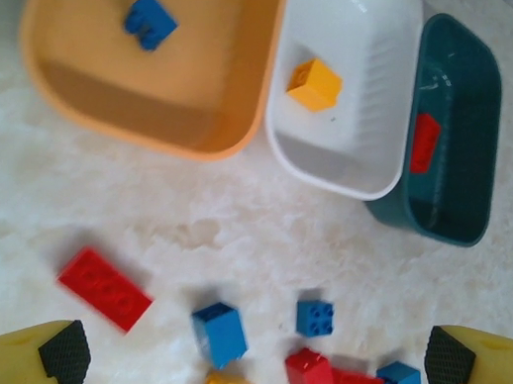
**Question:** Which of these two is farther away from the gripper's fingertips: the orange tray near 73,19 or the loose bricks?
**Answer:** the orange tray

**Question:** The blue brick near 150,21 is where the orange tray near 73,19 has to end up. Which way does it move, left or right?
**Answer:** right

**Question:** Is it true that advancing the gripper 30 cm would make its fingertips undershoot the blue brick near 150,21? Reply YES or NO.
**Answer:** NO

**Question:** In the camera frame, which vertical direction should the end effector take to avoid the blue brick near 150,21: down or up?
**Answer:** down

